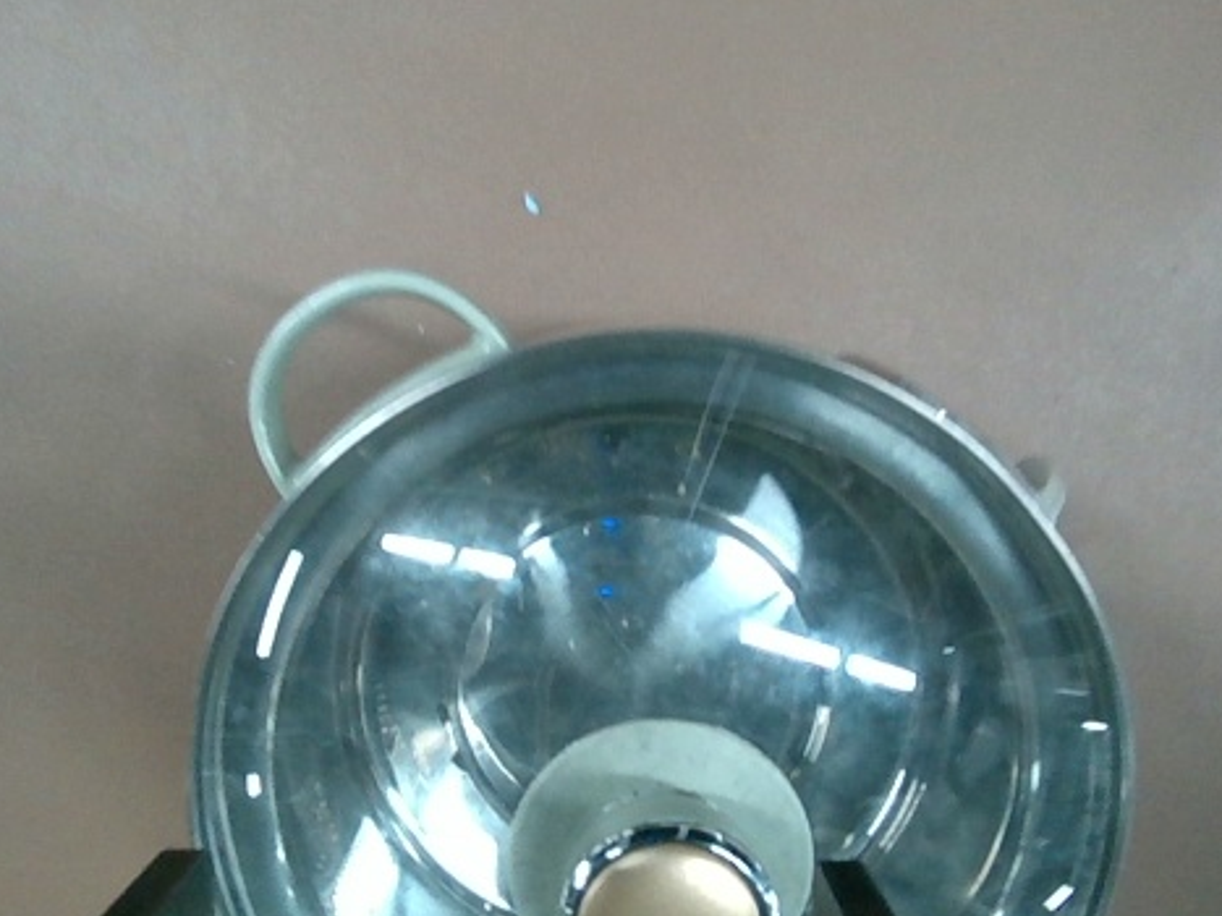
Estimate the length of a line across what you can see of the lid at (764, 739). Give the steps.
True size ~ 23.4 cm
Edges: (200, 739), (1126, 739)
Size in pixels = 1126 - 200 = 926 px
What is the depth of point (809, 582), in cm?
34.0
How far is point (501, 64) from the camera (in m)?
0.36
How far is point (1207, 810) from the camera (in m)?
0.39
